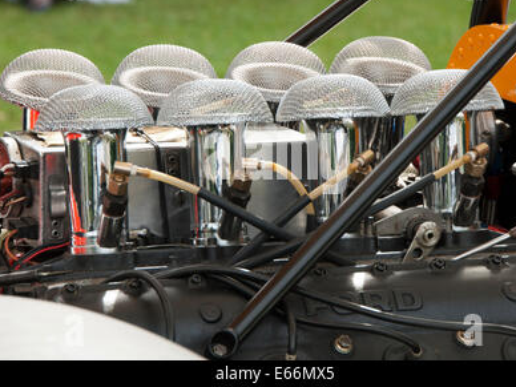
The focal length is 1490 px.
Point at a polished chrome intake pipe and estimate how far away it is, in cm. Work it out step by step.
Position in the image: (93, 156)
Opposite edges: (92, 253), (93, 85)
Size in the image = √((93 - 92)² + (253 - 85)²) = 168 px
True size ≈ 15.0 cm
Depth = focal length · true size / size in the image = 1490 · 15.0 / 168 = 133.0 cm
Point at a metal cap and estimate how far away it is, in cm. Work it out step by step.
Position in the image: (93, 109)
Opposite edges: (40, 113), (146, 107)
Size in the image = √((146 - 40)² + (113 - 107)²) = 106 px
True size ≈ 9.5 cm
Depth = focal length · true size / size in the image = 1490 · 9.5 / 106 = 133.5 cm
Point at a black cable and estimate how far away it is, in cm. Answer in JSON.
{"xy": [353, 305], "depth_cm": 126.8}
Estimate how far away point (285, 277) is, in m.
1.24
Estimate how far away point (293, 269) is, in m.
1.24
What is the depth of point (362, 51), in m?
1.65
